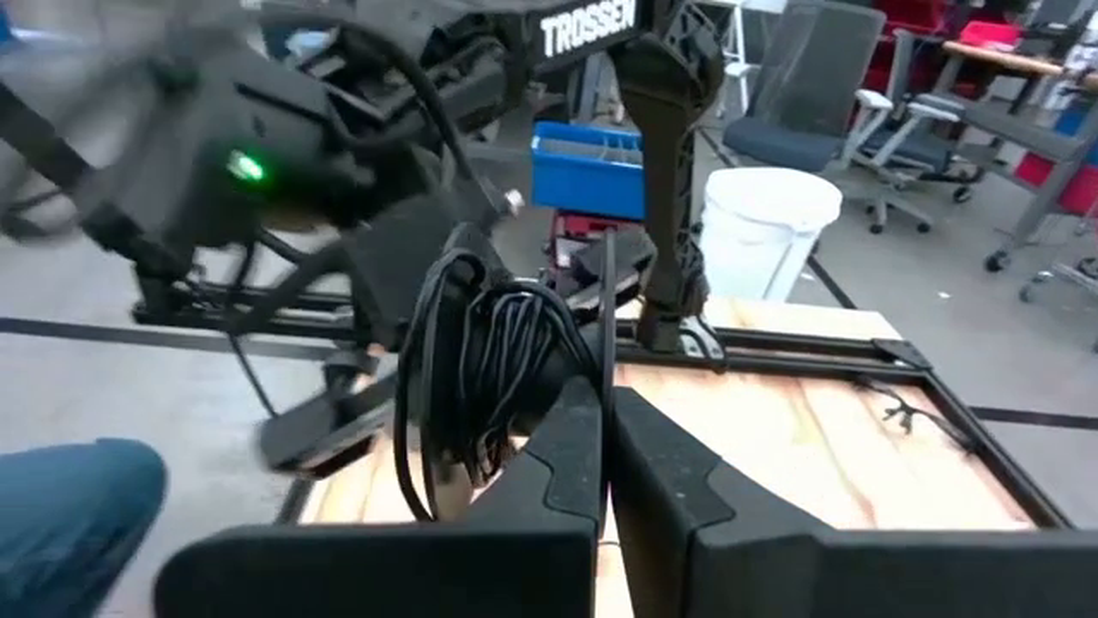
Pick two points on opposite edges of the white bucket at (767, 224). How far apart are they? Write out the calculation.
Actual size ≈ 37.7 cm
Opposite edges: (702, 227), (816, 238)
Apparent size = √((816 − 702)² + (238 − 227)²) = 115 px
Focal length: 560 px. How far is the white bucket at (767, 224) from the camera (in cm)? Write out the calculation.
Depth = focal length × actual size / apparent size = 560 × 37.7 / 115 = 183.6 cm
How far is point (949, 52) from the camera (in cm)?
339.7
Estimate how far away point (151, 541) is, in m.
1.228
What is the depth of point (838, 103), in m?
2.687
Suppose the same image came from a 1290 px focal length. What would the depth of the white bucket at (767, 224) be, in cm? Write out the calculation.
Depth = focal length × actual size / apparent size = 1290 × 37.7 / 115 = 422.9 cm
